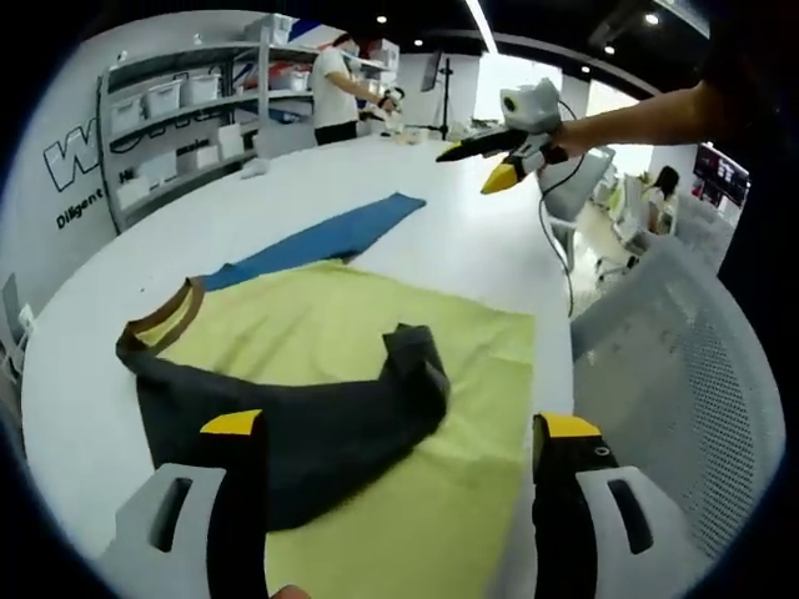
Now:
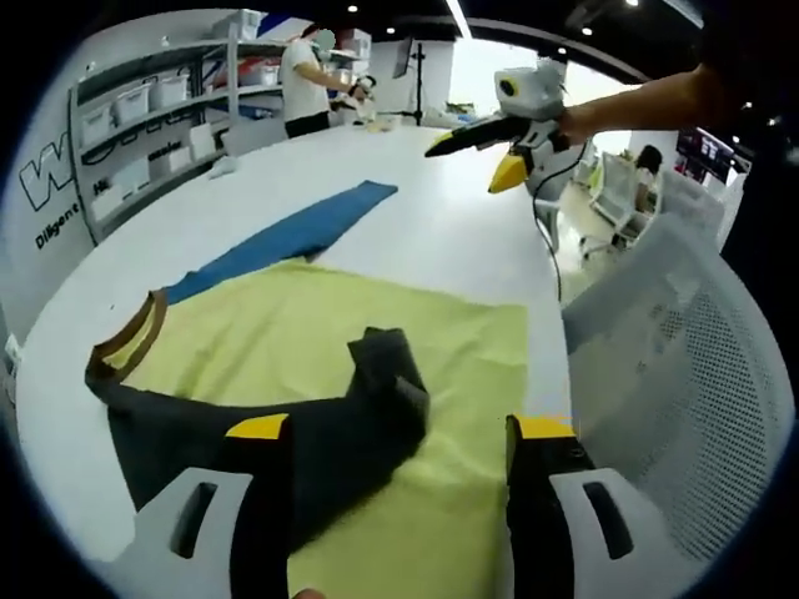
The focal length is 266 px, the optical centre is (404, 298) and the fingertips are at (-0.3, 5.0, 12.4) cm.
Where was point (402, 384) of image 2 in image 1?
[432, 371]
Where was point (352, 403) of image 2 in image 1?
[383, 386]
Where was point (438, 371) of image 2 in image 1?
[458, 365]
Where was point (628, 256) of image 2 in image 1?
[632, 274]
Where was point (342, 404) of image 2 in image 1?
[374, 386]
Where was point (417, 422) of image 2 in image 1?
[442, 405]
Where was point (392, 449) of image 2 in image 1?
[414, 428]
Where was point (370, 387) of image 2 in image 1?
[400, 373]
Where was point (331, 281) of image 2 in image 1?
[365, 281]
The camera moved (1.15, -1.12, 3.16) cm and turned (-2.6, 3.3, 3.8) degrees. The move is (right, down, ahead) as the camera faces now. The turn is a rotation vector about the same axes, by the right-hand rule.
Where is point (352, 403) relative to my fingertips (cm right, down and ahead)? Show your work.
In image 1: (383, 386)
Lens distortion: too large to triangulate
Depth by eye ≈ 16.3 cm
Right of the camera ≈ -3.4 cm
Down from the camera ≈ 6.9 cm
Offset = (right, down, depth) - fingertips = (-3.4, 6.9, 16.3) - (-0.3, 5.0, 12.4) = (-3.1, 1.9, 3.9) cm
Between the fingers? no
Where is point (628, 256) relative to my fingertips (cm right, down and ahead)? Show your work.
In image 1: (632, 274)
Lens distortion: too large to triangulate
Depth by eye ≈ 18.7 cm
Right of the camera ≈ 21.7 cm
Down from the camera ≈ -4.1 cm
Offset = (right, down, depth) - fingertips = (21.7, -4.1, 18.7) - (-0.3, 5.0, 12.4) = (22.0, -9.1, 6.3) cm
Between the fingers? no
